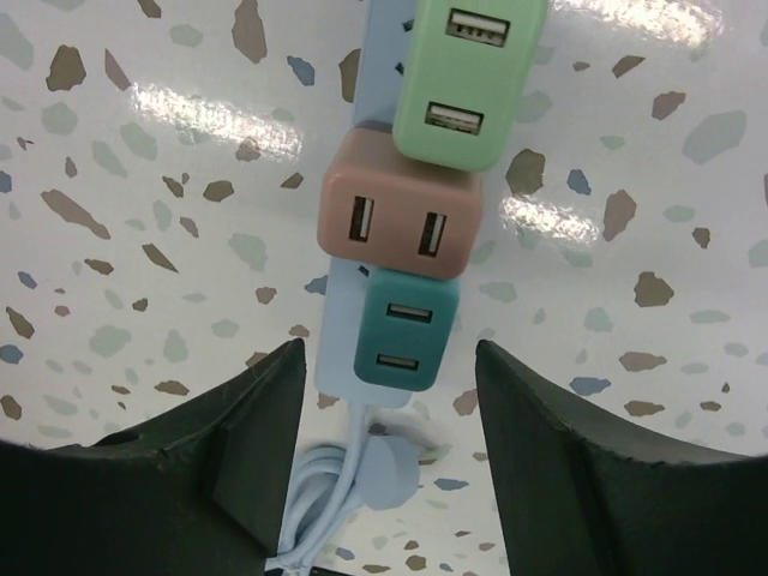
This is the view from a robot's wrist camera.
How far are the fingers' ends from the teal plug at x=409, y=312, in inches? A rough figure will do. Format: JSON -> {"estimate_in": 1}
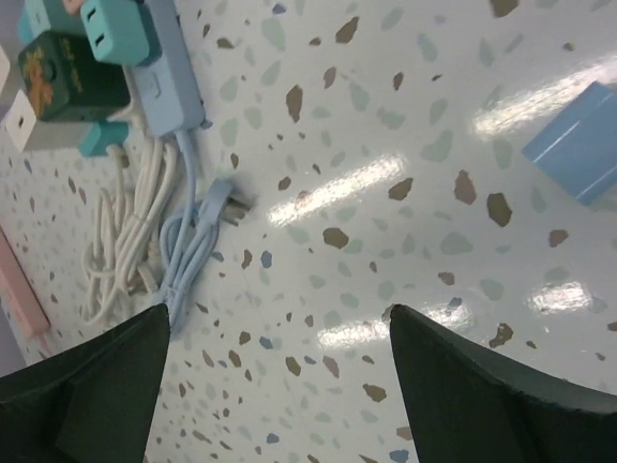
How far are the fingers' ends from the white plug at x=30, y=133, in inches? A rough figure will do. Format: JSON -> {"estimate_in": 13}
